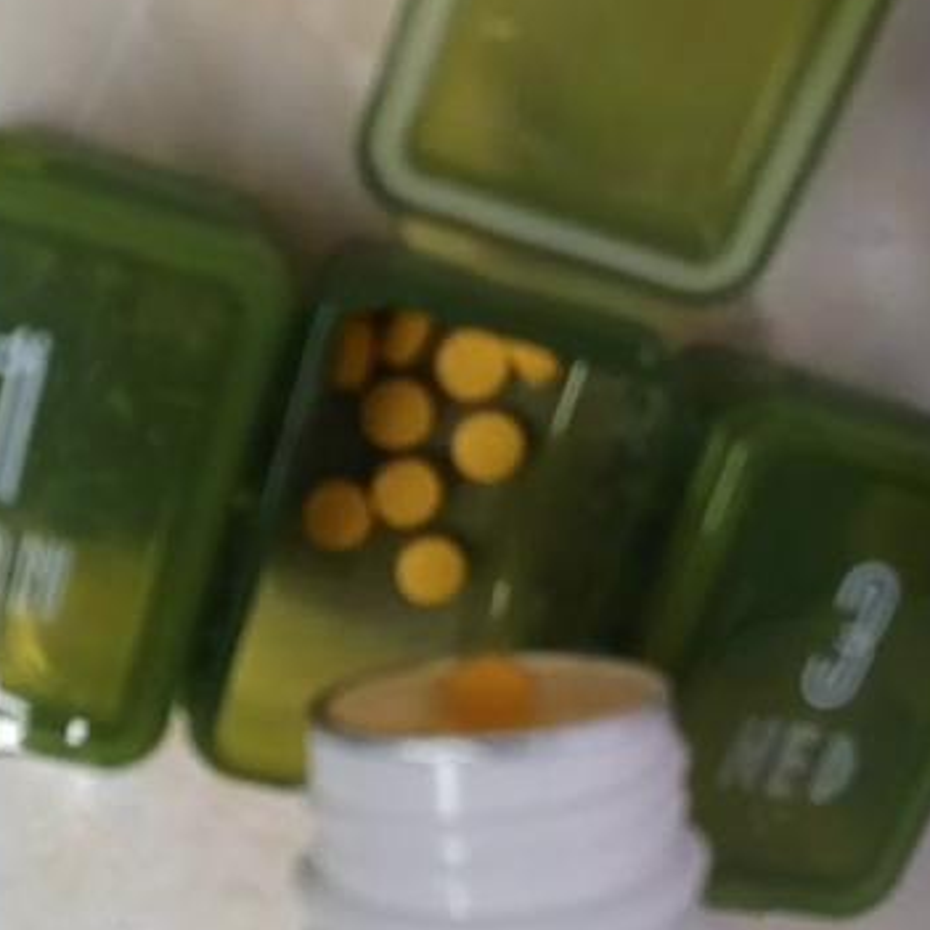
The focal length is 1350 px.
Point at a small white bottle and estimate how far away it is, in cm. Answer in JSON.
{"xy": [504, 865], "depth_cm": 7.2}
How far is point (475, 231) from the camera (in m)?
0.088
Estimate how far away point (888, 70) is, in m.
0.108
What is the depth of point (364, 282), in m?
0.087
